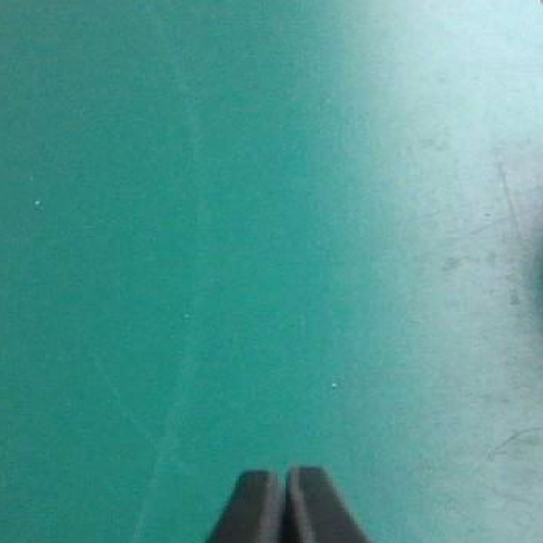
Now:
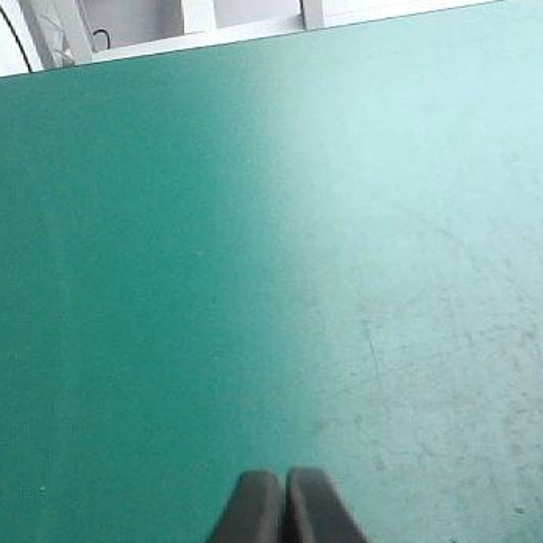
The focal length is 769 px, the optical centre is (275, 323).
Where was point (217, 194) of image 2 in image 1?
[344, 41]
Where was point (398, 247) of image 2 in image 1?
[536, 89]
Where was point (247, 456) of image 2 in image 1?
[381, 293]
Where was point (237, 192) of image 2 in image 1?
[365, 39]
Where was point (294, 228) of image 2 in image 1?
[424, 73]
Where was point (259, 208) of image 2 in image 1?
[388, 54]
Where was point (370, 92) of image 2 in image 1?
out of view
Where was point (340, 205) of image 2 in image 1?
[473, 48]
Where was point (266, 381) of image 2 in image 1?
[398, 222]
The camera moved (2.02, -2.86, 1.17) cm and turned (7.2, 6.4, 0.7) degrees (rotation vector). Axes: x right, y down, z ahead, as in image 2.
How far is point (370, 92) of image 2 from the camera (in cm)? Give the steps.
Match in image 1: out of view, so can't triangulate
Depth by eye ≈ 49.8 cm
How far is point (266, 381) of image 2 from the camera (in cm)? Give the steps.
Match in image 1: (398, 222)
Lens distortion: small
Without the rotation = (398, 222) rotated by (-7.2, -6.4, -0.7) degrees = (310, 319)
Parallax in y = 319 - 381 = -62 px
Pixels from centre = 319 - 323 = -4 px
Depth = (focal length * move down - pixels from centre * move ahead) / parallax = (769 * (-2.86) - (-4) * 1.17) / (-62) = (-2199.34 - (-4.68)) / (-62) = -2194.66 / (-62) = 35.4 cm
